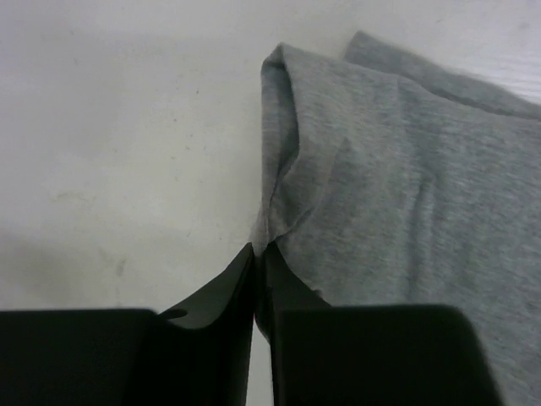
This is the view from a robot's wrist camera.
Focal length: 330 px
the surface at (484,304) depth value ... 7.2 inches
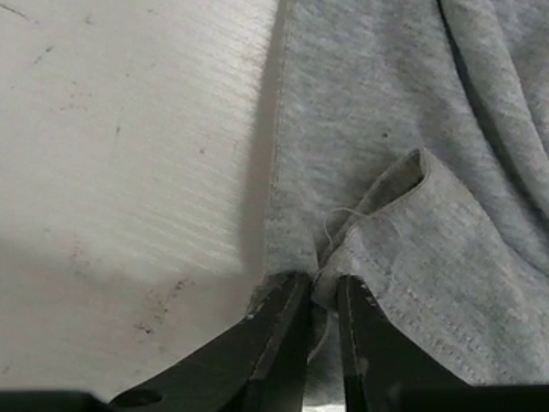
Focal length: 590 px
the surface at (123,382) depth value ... 5.9 inches
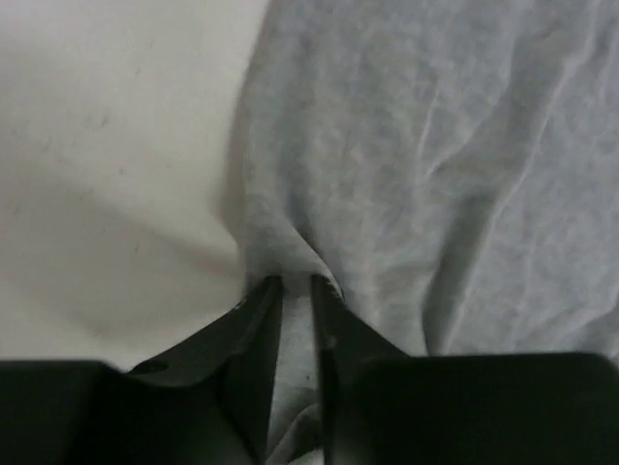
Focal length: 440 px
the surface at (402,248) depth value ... 6.5 inches
